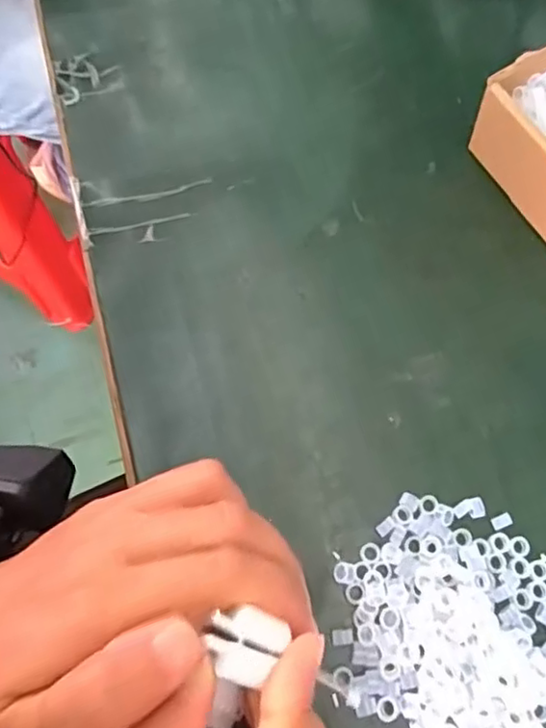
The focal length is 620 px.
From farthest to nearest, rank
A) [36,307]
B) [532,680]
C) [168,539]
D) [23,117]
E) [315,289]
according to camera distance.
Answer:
[36,307]
[23,117]
[315,289]
[532,680]
[168,539]

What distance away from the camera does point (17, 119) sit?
0.645 metres

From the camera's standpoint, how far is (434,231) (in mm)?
340

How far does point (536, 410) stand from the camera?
0.978 feet

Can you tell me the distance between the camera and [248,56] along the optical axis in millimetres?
384

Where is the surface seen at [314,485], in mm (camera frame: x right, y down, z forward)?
(21, 55, 292)

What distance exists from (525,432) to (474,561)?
0.067 meters

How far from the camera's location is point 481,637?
0.257m

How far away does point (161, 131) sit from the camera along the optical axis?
0.363 meters

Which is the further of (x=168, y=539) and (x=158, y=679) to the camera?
(x=168, y=539)

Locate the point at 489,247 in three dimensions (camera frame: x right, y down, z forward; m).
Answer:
(0.124, -0.067, 0.335)

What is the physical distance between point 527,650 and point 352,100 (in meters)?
0.305

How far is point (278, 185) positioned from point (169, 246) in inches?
2.83

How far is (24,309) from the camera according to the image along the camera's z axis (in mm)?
1148

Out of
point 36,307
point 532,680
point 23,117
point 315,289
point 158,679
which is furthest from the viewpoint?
point 36,307

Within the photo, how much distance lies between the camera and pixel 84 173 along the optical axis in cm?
35.4

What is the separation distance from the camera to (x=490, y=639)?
257 millimetres

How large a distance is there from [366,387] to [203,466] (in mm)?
105

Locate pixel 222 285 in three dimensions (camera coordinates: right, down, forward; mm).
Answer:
(-25, -43, 328)

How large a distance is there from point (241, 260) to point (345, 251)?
5.7 centimetres

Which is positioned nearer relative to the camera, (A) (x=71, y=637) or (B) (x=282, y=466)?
(A) (x=71, y=637)

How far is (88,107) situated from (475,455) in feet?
0.976

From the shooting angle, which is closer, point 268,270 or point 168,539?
point 168,539
